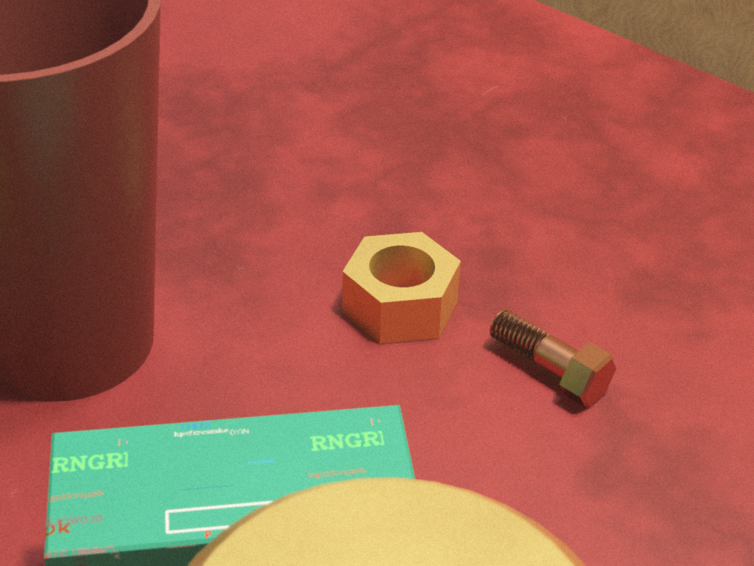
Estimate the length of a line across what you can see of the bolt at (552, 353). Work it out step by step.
Real span ≈ 3.9 cm
Opposite edges: (494, 318), (607, 386)
Span in the image = √((607 − 494)² + (386 − 318)²) = 132 px
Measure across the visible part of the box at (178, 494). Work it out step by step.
Real span ≈ 8.3 cm
Opposite edges: (47, 505), (414, 475)
Span in the image = √((414 − 47)² + (505 − 475)²) = 368 px
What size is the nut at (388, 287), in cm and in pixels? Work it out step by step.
Real span ≈ 3.6 cm
Opposite edges: (342, 287), (458, 287)
Span in the image = 458 − 342 = 116 px
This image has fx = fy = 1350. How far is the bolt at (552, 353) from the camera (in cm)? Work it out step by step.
Depth = focal length × real span ÷ span in the image = 1350 × 3.9 ÷ 132 = 39.9 cm
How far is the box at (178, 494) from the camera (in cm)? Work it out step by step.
Depth = focal length × real span ÷ span in the image = 1350 × 8.3 ÷ 368 = 30.4 cm
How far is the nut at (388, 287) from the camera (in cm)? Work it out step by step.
Depth = focal length × real span ÷ span in the image = 1350 × 3.6 ÷ 116 = 41.9 cm
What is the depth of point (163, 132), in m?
0.500
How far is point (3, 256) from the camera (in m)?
0.350
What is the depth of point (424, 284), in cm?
41.0
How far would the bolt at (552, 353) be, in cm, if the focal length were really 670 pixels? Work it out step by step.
Depth = focal length × real span ÷ span in the image = 670 × 3.9 ÷ 132 = 19.8 cm
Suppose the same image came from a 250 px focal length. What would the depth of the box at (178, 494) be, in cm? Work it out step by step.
Depth = focal length × real span ÷ span in the image = 250 × 8.3 ÷ 368 = 5.6 cm
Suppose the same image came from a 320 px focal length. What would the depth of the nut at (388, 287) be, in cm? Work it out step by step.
Depth = focal length × real span ÷ span in the image = 320 × 3.6 ÷ 116 = 9.9 cm
